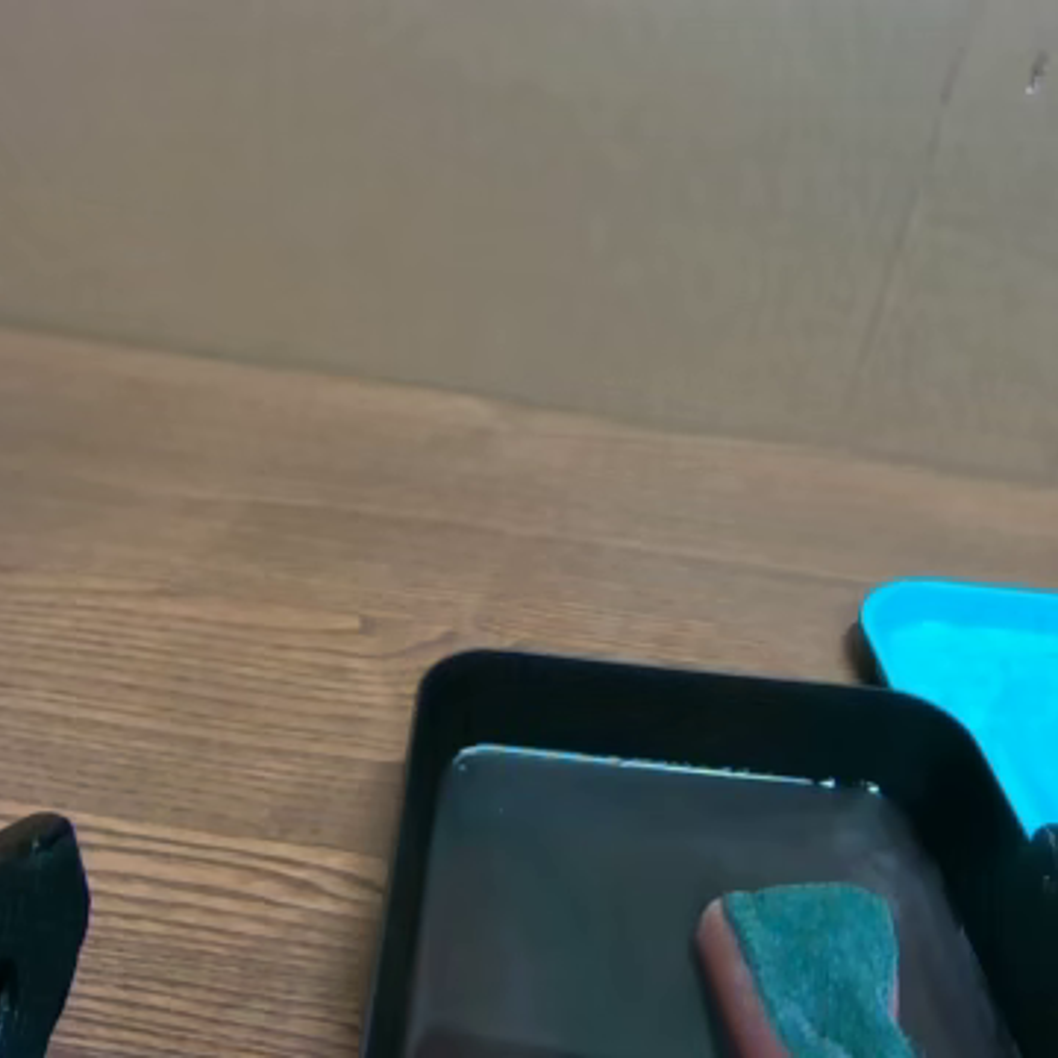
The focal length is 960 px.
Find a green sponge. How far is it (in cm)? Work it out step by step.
Pixel: (797, 944)
Opposite edges: (706, 971), (894, 971)
Apparent size = 894 - 706 = 188 px
True size ≈ 5.0 cm
Distance = focal length × true size / apparent size = 960 × 5.0 / 188 = 25.5 cm
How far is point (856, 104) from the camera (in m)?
0.52
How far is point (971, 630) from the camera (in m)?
0.45
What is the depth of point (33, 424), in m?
0.51
